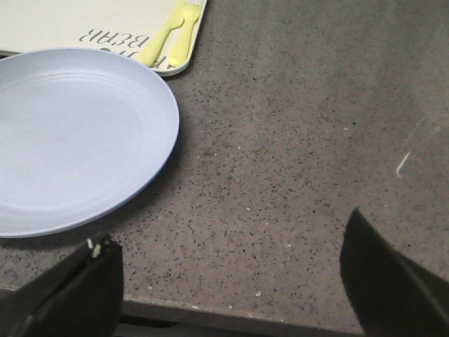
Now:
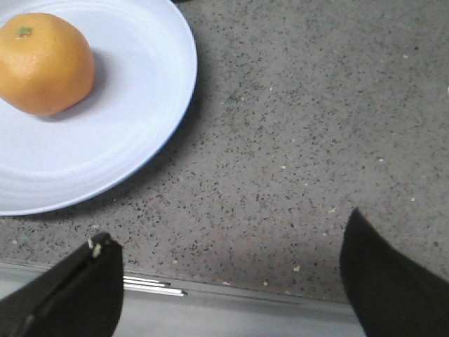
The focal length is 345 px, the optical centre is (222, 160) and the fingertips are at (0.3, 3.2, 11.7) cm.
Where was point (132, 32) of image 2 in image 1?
[125, 100]
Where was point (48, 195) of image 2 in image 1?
[39, 225]
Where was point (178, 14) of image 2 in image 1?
[165, 85]
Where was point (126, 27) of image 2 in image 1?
[120, 96]
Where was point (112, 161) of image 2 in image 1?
[100, 200]
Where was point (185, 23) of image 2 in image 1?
[170, 92]
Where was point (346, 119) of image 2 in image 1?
[300, 174]
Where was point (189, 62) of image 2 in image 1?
[173, 122]
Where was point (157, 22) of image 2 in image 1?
[147, 92]
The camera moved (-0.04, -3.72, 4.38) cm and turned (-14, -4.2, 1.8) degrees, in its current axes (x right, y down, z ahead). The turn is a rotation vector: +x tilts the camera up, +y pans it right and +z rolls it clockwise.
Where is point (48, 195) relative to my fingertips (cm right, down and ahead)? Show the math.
In image 1: (39, 225)
Lens distortion: small
Corrected for the turn = (39, 225) rotated by (14, 4.2, -1.8) degrees = (74, 144)
Parallax in y = 144 − 195 = -51 px
Pixels from centre = 144 − 160 = -16 px
Depth = (focal length × move down − pixels from centre × move ahead) / parallax = (345 × (-3.72) − (-16) × 4.38) / (-51) = (-1283.4 − (-70.08)) / (-51) = -1213.32 / (-51) = 23.8 cm
Right of the camera ≈ -11.8 cm
Down from the camera ≈ 2.4 cm
From the fingertips = (right, down, depth) − fingertips = (-11.8, 2.4, 23.8) − (0.3, 3.2, 11.7) = (-12.1, -0.8, 12.1) cm
Would the fingertips close on that exact spot? no
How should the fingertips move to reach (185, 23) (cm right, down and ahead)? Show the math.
In image 1: (170, 92)
Lens distortion: small
Corrected for the turn = (170, 92) rotated by (14, 4.2, -1.8) degrees = (189, 1)
Parallax in y = 1 − 23 = -22 px
Pixels from centre = 1 − 160 = -159 px
Depth = (focal length × move down − pixels from centre × move ahead) / parallax = (345 × (-3.72) − (-159) × 4.38) / (-22) = (-1283.4 − (-696.42)) / (-22) = -586.98 / (-22) = 26.7 cm
Right of the camera = (x − centre x) × depth / focal length = (185 − 222) × 26.7 / 345 = -2.9 cm
Down from the camera = (y − centre y) × depth / focal length = (23 − 160) × 26.7 / 345 = -10.6 cm
From the fingertips = (right, down, depth) − fingertips = (-2.9, -10.6, 26.7) − (0.3, 3.2, 11.7) = (-3.2, -13.8, 15.0) cm
Would the fingertips close on that exact spot? no
